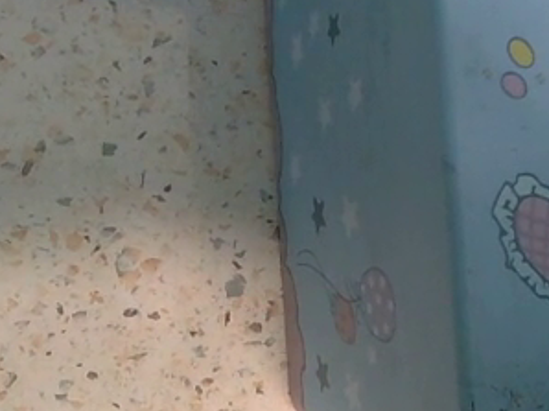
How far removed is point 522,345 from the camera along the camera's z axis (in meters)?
0.087

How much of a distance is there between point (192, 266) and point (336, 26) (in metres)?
0.061

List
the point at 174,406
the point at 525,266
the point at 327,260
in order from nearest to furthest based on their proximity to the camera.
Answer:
the point at 525,266 → the point at 327,260 → the point at 174,406

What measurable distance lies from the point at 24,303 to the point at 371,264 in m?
0.072

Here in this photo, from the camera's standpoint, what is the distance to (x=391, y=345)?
0.104 metres

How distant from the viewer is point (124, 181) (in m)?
0.147

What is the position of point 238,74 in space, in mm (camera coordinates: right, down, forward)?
(-8, -28, 154)

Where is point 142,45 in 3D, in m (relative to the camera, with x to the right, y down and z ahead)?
(-0.027, -0.033, 0.148)

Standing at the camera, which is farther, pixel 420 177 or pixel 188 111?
pixel 188 111

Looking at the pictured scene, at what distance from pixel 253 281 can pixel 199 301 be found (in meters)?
0.012

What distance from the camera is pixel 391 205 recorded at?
100 mm

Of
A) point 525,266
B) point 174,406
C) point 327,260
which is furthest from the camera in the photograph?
point 174,406

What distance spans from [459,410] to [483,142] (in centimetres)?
3.2

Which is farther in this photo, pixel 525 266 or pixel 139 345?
pixel 139 345

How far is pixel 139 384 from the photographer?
0.484 ft

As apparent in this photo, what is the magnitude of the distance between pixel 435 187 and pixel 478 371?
2.2cm

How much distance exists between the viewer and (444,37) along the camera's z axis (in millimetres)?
84

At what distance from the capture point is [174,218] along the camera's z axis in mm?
150

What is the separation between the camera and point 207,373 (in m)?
0.152

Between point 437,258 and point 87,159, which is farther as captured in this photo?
point 87,159

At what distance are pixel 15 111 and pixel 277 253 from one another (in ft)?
0.201

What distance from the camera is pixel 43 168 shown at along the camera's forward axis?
0.142 metres

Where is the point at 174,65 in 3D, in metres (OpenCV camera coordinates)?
(-0.021, -0.029, 0.150)
